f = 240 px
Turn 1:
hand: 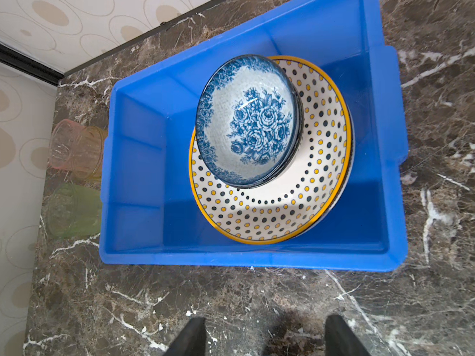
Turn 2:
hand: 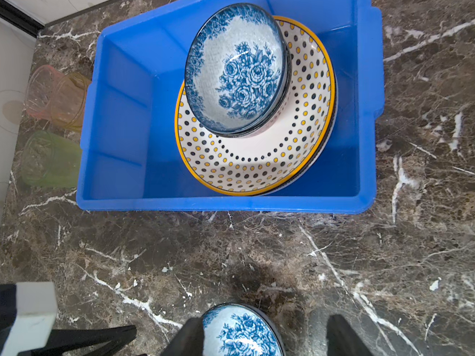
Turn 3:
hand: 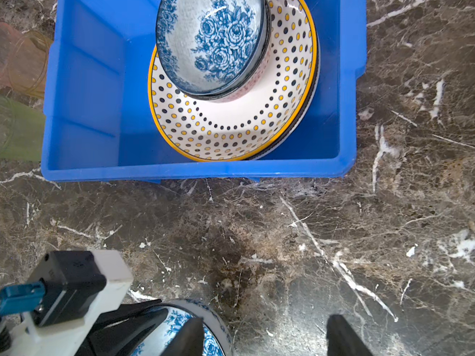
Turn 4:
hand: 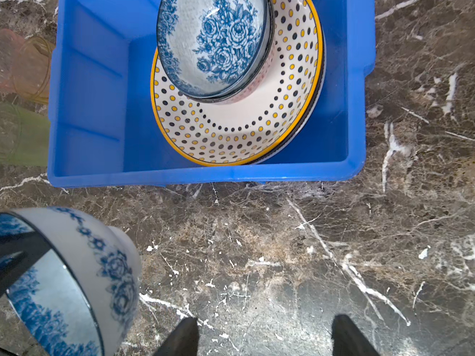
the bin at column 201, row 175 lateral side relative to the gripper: Left
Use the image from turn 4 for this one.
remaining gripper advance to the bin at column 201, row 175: 14cm
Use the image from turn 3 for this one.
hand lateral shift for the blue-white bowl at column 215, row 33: 5cm left
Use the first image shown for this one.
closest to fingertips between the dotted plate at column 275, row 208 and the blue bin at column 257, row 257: The blue bin
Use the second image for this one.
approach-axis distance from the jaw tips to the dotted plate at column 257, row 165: 22cm
